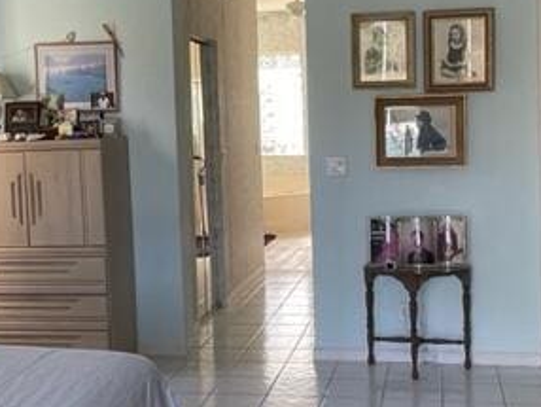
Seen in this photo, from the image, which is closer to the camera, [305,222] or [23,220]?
[23,220]

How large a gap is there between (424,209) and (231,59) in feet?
8.46

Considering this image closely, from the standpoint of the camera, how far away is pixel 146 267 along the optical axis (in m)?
4.76

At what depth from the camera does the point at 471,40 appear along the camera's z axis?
4215 millimetres

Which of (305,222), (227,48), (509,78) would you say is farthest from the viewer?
(305,222)

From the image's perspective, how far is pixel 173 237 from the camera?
15.4ft

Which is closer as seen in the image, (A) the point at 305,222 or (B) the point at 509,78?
(B) the point at 509,78

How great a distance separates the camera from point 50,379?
2.30 metres

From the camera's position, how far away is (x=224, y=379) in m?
4.34

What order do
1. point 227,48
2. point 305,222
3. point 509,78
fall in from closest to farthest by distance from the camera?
point 509,78, point 227,48, point 305,222

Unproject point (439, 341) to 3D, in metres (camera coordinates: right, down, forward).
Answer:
(0.90, 0.73, 4.34)

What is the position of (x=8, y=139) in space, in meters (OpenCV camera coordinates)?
(-1.42, -0.35, 4.38)

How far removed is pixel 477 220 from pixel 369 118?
80 centimetres

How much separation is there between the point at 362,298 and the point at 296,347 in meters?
0.59

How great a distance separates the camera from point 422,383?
163 inches

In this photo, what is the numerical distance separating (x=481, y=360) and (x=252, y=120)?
11.3 feet

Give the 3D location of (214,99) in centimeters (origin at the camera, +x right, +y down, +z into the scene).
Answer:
(-42, -78, 600)

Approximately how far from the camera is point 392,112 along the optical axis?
4347 millimetres

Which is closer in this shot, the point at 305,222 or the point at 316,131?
the point at 316,131

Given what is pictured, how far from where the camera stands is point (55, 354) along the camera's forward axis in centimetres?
253

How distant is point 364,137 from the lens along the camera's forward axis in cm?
442

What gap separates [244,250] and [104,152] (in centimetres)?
266

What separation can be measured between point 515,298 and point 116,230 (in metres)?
2.20
